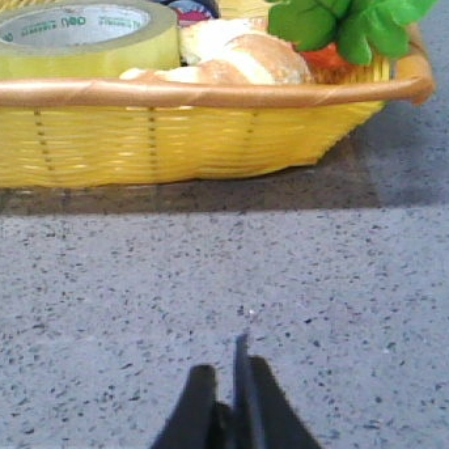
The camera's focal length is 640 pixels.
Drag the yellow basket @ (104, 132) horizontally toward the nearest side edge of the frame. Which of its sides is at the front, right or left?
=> left
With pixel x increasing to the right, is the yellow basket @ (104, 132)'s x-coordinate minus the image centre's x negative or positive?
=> negative
